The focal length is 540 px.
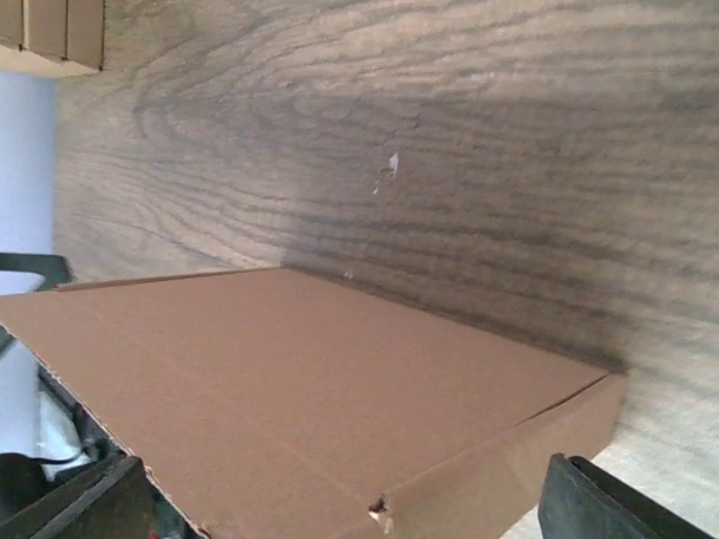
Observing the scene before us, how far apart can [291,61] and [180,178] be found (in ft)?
0.471

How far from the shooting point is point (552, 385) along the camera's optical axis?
181 millimetres

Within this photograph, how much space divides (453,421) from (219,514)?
71mm

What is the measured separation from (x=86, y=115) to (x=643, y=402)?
0.541 meters

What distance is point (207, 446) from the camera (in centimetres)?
12.0

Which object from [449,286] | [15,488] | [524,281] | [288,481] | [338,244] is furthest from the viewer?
[15,488]

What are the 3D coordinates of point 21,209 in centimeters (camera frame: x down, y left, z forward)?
(-7.3, 41.6, 64.7)

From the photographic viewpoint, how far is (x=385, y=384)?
0.545 feet

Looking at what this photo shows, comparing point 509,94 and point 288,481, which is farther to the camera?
point 509,94

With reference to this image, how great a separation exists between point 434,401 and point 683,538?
9.5 cm

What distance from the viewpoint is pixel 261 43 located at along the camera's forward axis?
0.337 meters

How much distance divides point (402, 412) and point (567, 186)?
11.7 centimetres

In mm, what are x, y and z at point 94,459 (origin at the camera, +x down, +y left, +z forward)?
(193, 269, 527)

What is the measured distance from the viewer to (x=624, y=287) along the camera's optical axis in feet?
0.654

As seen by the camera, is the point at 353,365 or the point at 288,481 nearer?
the point at 288,481

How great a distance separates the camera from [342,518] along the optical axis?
101 mm

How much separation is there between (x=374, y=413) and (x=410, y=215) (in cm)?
13.7

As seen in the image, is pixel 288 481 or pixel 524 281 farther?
pixel 524 281

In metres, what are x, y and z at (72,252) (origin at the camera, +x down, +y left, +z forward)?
(-0.018, 0.315, 0.579)

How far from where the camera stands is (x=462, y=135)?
24.3 centimetres

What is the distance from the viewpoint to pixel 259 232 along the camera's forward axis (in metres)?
0.345

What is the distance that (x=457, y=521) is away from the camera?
4.92 inches

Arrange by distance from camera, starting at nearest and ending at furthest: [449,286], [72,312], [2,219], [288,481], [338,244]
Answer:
[288,481]
[72,312]
[449,286]
[338,244]
[2,219]
